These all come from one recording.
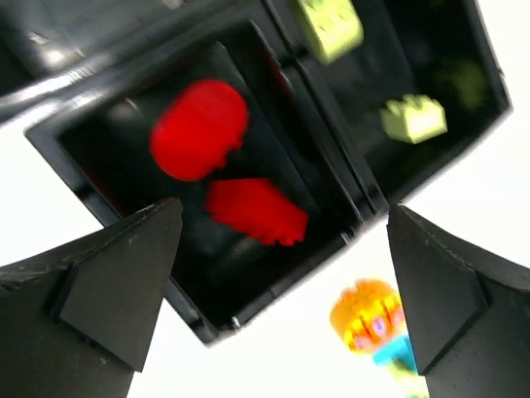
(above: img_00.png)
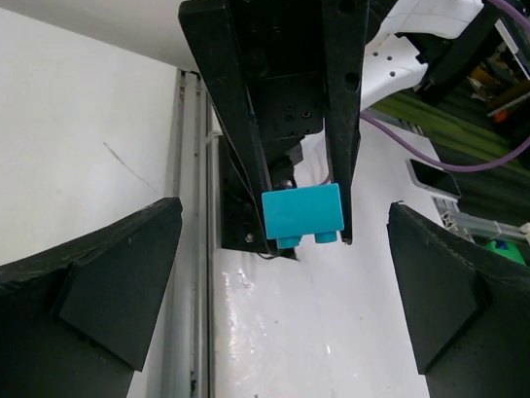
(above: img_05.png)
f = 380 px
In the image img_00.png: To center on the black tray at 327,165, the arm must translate right.
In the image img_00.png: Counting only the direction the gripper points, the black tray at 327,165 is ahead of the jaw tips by 6 cm.
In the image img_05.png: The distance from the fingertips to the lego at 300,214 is 1 cm.
